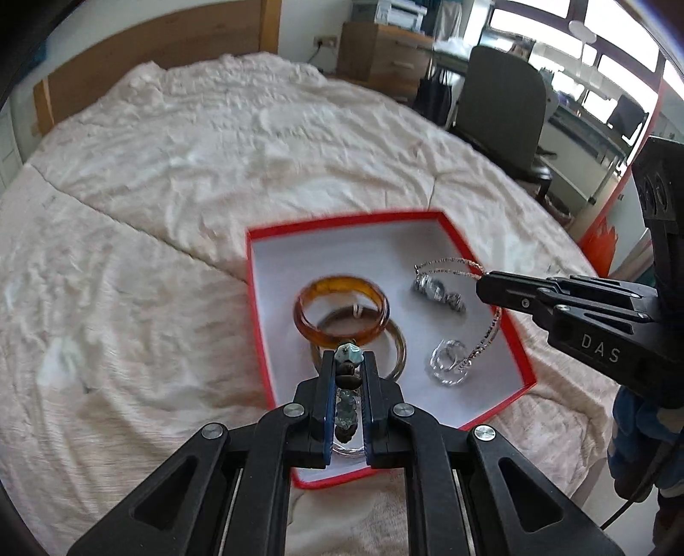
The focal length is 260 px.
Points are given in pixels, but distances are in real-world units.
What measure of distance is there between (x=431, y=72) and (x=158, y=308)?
2.015 meters

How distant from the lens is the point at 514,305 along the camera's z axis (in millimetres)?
130

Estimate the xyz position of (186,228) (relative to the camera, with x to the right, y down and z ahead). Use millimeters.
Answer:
(-174, -67, 239)

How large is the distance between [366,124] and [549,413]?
55.4 centimetres

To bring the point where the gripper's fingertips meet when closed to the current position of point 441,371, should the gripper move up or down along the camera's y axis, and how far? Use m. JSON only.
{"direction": "down", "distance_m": 0.033}

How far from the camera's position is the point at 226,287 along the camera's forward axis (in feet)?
0.704

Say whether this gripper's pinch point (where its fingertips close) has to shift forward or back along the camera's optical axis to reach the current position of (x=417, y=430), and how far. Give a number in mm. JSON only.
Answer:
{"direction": "back", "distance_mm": 61}

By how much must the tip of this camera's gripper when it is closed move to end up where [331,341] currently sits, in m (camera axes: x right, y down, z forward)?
(-0.011, 0.001, 0.052)

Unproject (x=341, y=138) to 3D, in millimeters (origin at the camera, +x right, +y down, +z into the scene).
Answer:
(-11, -269, 411)

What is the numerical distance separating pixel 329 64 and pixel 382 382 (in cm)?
200.4

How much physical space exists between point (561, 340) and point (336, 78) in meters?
1.774

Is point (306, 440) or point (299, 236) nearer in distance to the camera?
point (306, 440)

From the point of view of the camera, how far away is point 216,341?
187mm

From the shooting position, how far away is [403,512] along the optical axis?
0.435 feet

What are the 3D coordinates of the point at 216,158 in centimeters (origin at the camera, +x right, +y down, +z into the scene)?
(-20.8, -21.0, 34.3)

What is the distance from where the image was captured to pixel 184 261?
0.721 ft

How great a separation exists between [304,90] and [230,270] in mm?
740

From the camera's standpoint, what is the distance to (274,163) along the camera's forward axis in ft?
1.033

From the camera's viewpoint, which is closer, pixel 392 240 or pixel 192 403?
pixel 192 403

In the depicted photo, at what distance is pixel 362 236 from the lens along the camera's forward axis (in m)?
0.265

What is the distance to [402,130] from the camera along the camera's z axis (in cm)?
44.2

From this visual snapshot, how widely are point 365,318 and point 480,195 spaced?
29.5 cm

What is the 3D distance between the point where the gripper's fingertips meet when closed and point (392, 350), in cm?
8.8

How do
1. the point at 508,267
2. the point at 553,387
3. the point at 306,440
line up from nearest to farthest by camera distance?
1. the point at 306,440
2. the point at 553,387
3. the point at 508,267

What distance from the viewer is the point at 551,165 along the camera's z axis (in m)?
1.007

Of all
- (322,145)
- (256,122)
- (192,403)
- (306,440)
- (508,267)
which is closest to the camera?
(306,440)

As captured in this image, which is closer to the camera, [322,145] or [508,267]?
[508,267]
